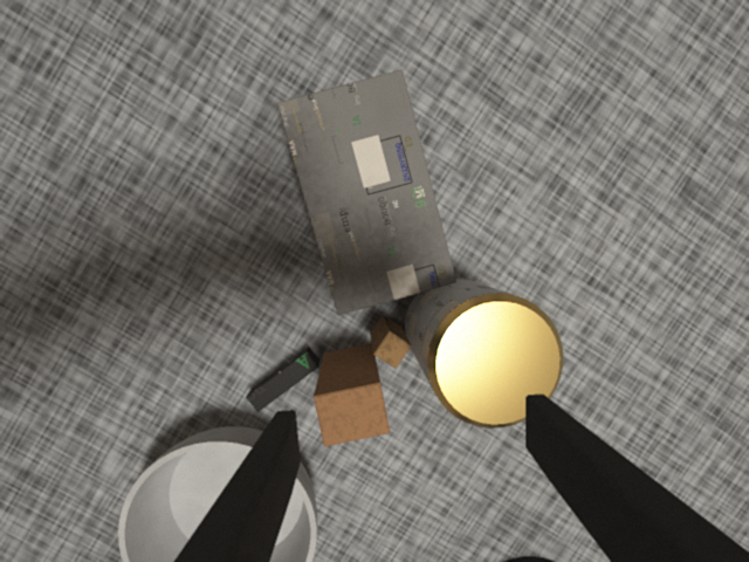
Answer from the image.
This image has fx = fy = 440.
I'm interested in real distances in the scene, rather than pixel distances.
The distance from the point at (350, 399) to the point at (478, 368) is 7.2 cm.
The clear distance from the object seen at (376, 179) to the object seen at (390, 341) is 1.5 cm.
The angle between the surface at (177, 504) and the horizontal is 1°.
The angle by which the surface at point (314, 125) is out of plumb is 90°.
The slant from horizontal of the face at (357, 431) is 0°.
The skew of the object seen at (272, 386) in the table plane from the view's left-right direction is 37°.
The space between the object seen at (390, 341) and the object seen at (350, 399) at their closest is 0.5 cm.
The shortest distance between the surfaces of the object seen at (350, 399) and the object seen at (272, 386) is 0.4 cm.
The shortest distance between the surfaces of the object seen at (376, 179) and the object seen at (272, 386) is 3.9 cm.
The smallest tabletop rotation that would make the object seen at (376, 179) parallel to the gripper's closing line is 78°.
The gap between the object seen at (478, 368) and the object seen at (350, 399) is 2.6 cm.
